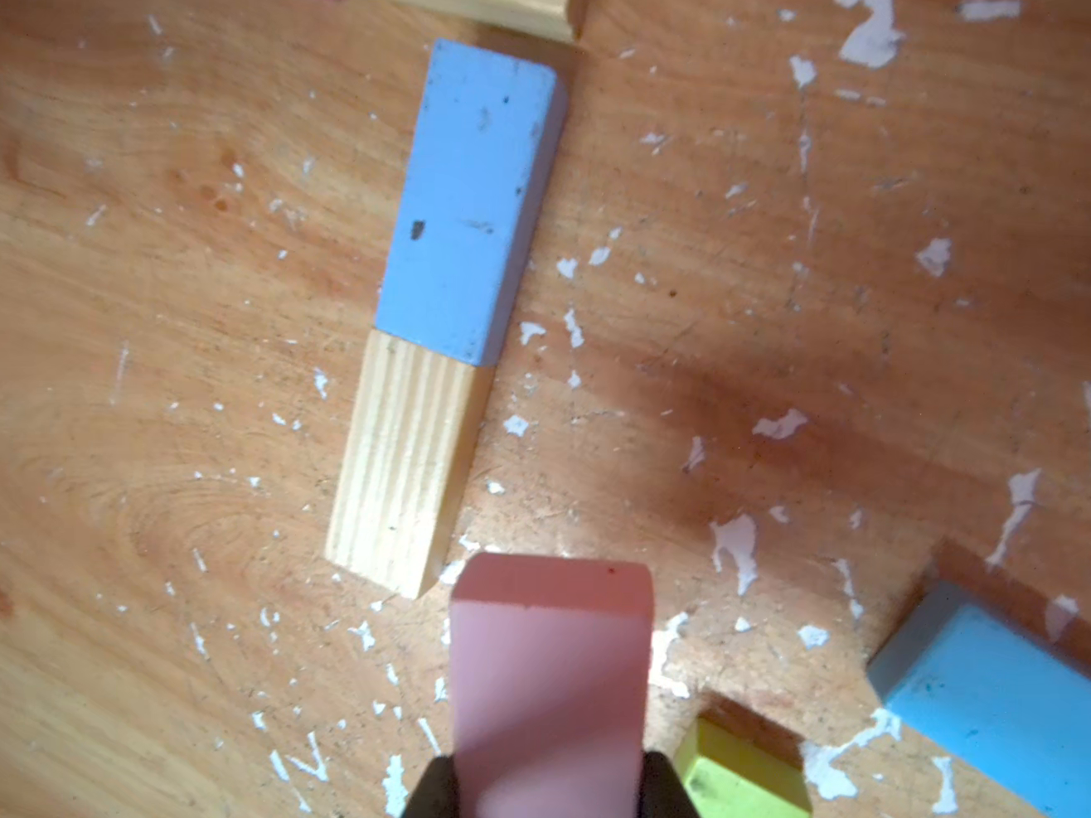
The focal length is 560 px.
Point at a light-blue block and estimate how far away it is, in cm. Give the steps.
Position in the image: (962, 675)
Opposite edges: (1005, 785), (1079, 672)
Apparent size = sqrt((1079 - 1005)^2 + (785 - 672)^2) = 135 px
Physical size ≈ 2.8 cm
Depth = focal length * physical size / apparent size = 560 * 2.8 / 135 = 11.6 cm
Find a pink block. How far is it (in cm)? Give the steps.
Position in the image: (553, 619)
Opposite edges: (455, 742), (641, 756)
Apparent size = sqrt((641 - 455)^2 + (756 - 742)^2) = 187 px
Physical size ≈ 2.8 cm
Depth = focal length * physical size / apparent size = 560 * 2.8 / 187 = 8.4 cm
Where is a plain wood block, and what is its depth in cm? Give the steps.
Position in the image: (420, 391)
Opposite edges: (373, 580), (431, 351)
Apparent size = sqrt((431 - 373)^2 + (580 - 351)^2) = 236 px
Physical size ≈ 5.9 cm
Depth = focal length * physical size / apparent size = 560 * 5.9 / 236 = 14.0 cm
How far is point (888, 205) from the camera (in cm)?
12.1
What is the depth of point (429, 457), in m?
0.14
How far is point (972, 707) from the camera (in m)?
0.12
